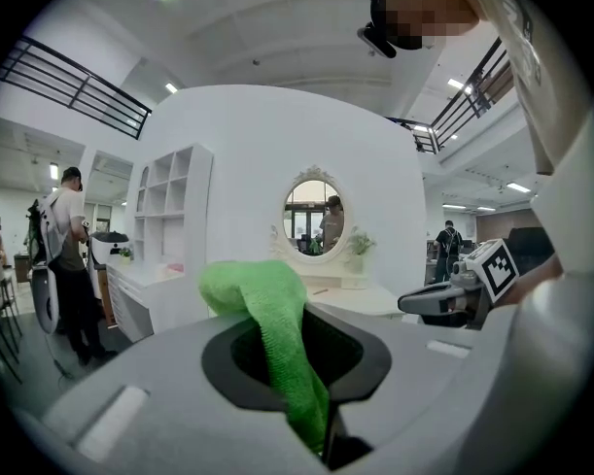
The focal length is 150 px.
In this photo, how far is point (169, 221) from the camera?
1.376 m

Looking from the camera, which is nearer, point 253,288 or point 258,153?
point 253,288

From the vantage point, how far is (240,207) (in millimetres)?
1217

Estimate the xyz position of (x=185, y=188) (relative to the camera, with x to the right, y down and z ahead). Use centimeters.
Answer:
(-103.4, -44.5, 111.1)

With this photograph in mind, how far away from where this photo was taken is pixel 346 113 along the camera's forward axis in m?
1.082

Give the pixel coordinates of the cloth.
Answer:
[272, 316]

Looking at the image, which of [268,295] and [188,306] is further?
[188,306]

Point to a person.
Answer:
[69, 268]

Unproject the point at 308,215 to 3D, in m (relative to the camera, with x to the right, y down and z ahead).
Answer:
(0.093, -0.178, 1.151)

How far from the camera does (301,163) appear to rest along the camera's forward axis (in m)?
1.127

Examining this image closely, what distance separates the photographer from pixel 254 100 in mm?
1223

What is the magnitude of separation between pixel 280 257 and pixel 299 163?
784 mm

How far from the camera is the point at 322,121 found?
1109 mm

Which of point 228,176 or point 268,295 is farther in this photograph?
point 228,176

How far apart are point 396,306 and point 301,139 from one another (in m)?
1.389

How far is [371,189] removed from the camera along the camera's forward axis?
3.430 feet

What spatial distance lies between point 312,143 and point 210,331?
4.497ft

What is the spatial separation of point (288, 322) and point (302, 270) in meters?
1.019

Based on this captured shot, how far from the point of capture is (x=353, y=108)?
107.6cm
